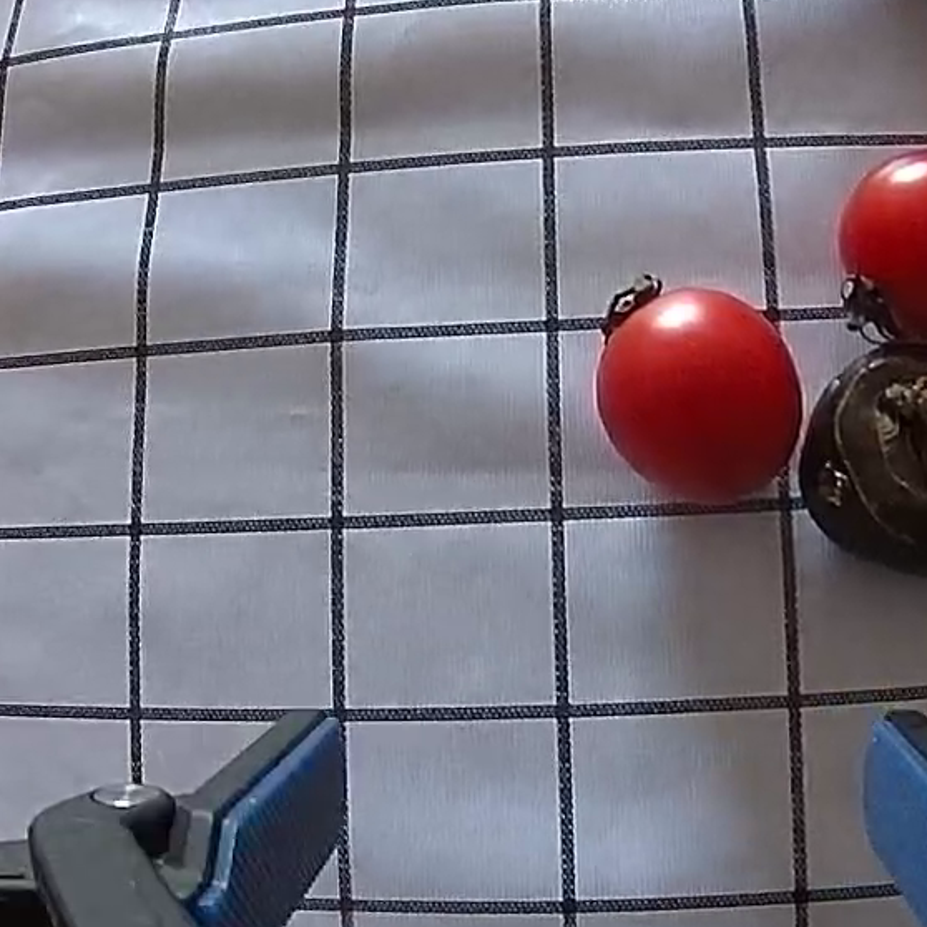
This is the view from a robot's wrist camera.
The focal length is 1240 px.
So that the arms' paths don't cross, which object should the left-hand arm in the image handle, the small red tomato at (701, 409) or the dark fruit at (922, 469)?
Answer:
The small red tomato
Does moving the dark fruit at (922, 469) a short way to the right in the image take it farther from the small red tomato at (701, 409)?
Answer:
Yes
